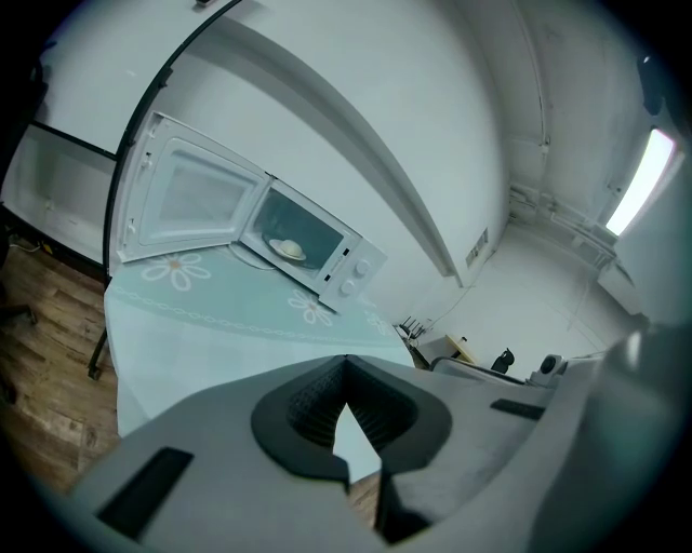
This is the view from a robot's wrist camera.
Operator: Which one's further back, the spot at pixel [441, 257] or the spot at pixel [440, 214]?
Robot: The spot at pixel [441, 257].
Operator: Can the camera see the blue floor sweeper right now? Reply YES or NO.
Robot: NO.
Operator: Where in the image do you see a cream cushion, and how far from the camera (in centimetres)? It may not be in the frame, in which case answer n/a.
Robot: n/a
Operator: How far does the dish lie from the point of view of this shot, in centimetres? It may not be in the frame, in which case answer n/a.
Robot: 55 cm.
